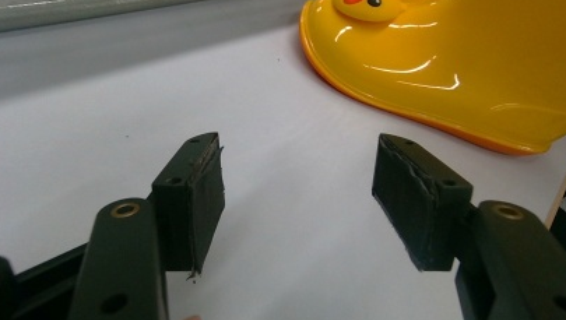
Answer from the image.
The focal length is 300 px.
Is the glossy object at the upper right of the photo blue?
No, it is yellow.
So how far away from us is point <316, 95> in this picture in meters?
0.211 metres
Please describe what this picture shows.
The picture shows the two dark jaws of an open gripper above a plain, pale surface, with a glossy yellow object bearing a small face partly visible at the upper right.
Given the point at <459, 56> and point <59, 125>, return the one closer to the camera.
Point <59, 125>
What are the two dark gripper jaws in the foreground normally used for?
They are normally used for grasping and holding objects.
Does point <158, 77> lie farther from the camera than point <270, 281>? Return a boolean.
True
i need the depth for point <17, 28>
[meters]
0.158 metres
